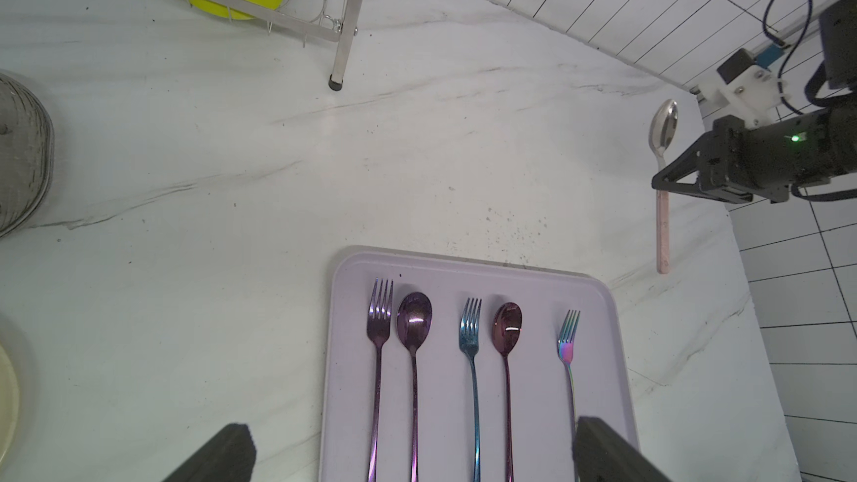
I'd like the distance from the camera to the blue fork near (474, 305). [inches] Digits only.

15.0

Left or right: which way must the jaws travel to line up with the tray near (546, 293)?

right

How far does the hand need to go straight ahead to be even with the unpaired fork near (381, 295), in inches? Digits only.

8.8

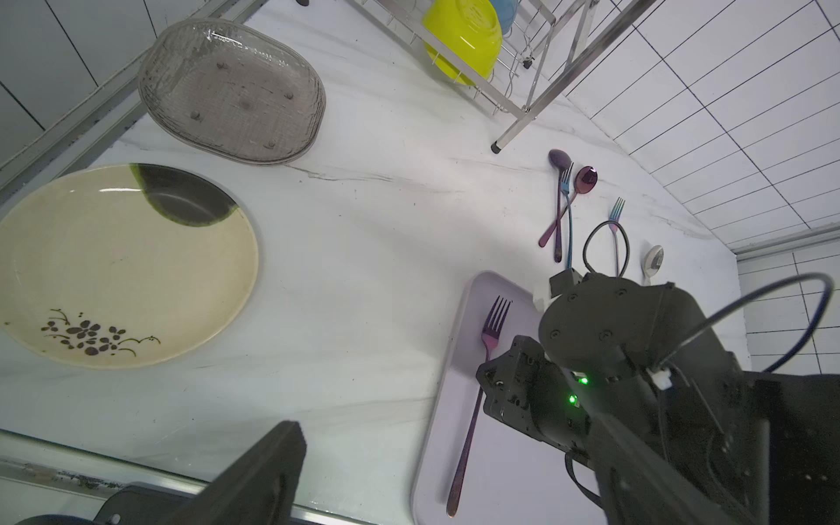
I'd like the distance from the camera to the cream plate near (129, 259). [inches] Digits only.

9.0

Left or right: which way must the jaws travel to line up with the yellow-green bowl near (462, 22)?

right

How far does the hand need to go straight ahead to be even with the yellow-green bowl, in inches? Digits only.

14.8

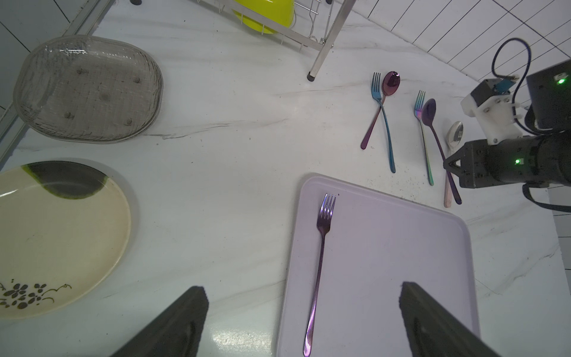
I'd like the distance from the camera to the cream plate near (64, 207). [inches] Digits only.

9.0

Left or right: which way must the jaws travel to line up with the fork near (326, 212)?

right

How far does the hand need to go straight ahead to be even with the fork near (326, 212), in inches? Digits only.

8.2

